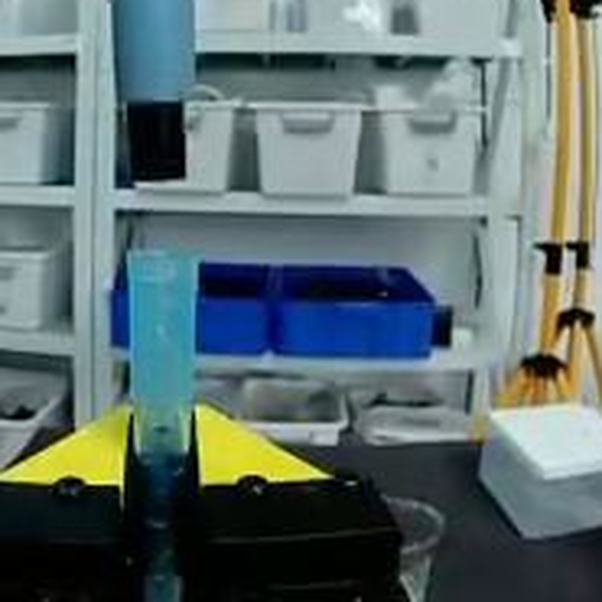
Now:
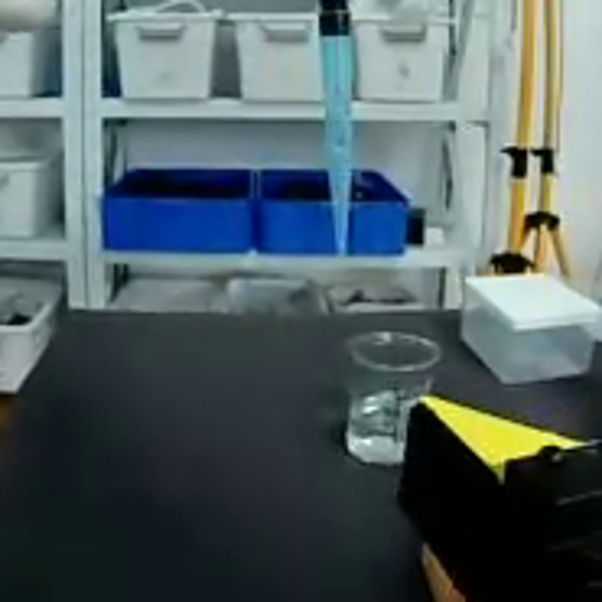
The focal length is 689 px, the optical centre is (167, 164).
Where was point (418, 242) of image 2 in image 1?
[445, 343]
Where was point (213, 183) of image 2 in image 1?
[229, 280]
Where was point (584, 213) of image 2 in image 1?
out of view
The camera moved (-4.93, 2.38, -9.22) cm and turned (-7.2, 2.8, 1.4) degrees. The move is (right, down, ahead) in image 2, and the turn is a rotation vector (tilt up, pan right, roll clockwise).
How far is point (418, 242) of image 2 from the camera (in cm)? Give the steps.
Match in image 1: (445, 343)
Lens distortion: too large to triangulate
Depth ~ 192.0 cm
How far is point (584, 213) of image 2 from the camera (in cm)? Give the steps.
Match in image 1: out of view, so can't triangulate
Depth ~ 232.1 cm
